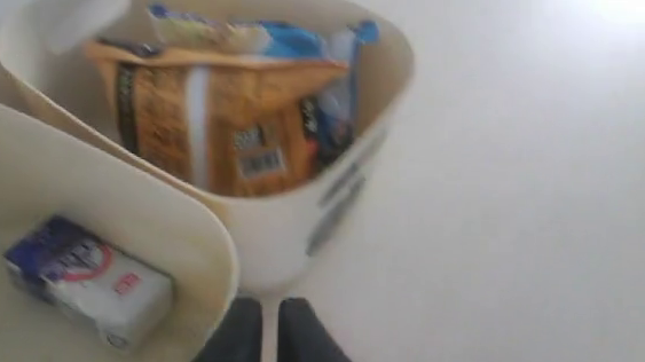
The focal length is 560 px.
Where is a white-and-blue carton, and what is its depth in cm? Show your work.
Position in the image: (91, 278)
Opposite edges: (26, 236), (157, 321)
Apparent size = √((157 − 26)² + (321 − 236)²) = 156 px
Actual size ≈ 10.9 cm
Distance = focal length × actual size / apparent size = 560 × 10.9 / 156 = 39.1 cm
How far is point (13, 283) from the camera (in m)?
0.396
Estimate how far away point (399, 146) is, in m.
0.482
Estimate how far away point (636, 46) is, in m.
0.539
